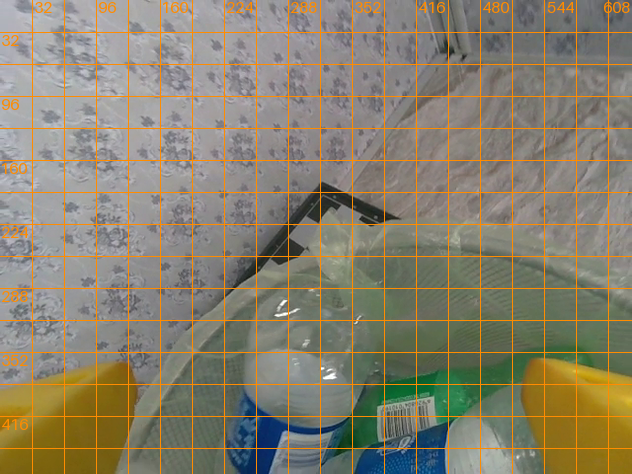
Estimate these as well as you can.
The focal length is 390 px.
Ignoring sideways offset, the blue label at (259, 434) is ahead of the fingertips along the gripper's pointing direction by 53 millimetres.
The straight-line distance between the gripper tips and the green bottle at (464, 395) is 111 millimetres.
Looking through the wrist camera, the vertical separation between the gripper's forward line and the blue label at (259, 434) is 88 millimetres down.
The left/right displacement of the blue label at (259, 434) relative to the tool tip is 31 millimetres to the left.
